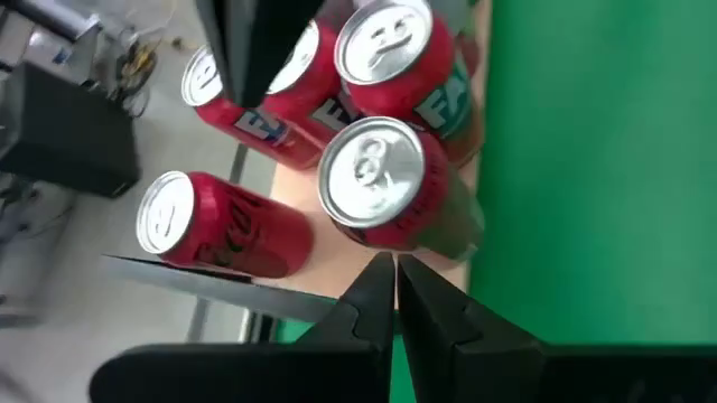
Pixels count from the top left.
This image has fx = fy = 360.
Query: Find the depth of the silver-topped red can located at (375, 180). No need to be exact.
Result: 17 centimetres.
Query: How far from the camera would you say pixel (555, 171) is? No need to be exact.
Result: 29 centimetres.
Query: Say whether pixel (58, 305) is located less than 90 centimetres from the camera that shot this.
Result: No.
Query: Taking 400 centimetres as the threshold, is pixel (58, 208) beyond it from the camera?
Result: No.
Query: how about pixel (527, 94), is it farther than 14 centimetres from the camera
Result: Yes.
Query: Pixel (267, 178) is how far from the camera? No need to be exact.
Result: 162 centimetres.
